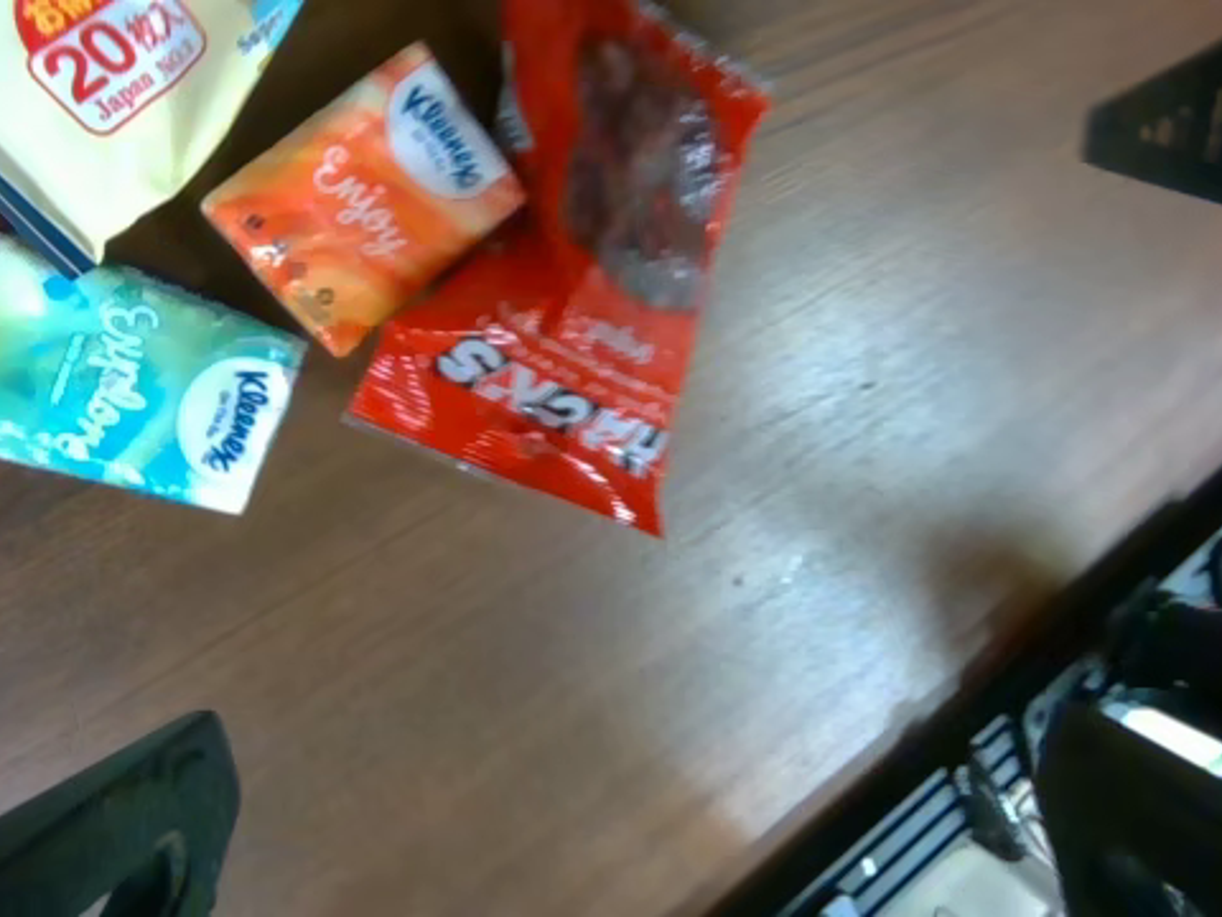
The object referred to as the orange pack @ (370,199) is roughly 2.9 inches long.
